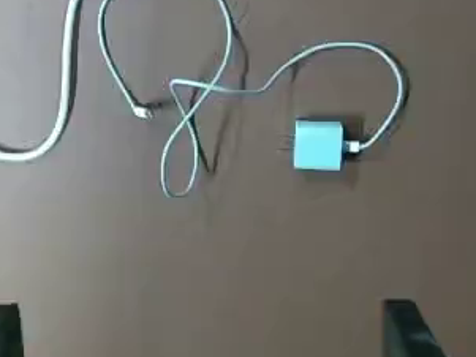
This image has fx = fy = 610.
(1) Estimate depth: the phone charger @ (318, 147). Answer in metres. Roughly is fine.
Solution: Roughly 0.55 m.
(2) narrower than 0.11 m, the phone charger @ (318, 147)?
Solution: Yes.
